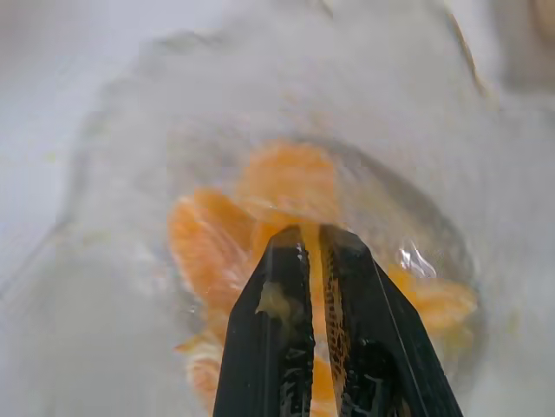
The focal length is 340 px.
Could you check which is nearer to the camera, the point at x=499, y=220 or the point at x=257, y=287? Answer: Measured from the camera, the closer of the point at x=499, y=220 and the point at x=257, y=287 is the point at x=257, y=287.
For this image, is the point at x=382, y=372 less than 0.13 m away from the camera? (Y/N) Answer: Y
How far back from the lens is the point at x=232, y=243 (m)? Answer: Relative to the camera, the point at x=232, y=243 sits at a depth of 0.129 m.
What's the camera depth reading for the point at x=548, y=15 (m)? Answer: In this image, the depth of the point at x=548, y=15 is roughly 0.150 m.
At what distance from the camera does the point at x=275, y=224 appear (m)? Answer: The distance from the camera to the point at x=275, y=224 comes out to 0.110 m.
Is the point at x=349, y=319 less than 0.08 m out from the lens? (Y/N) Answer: Y
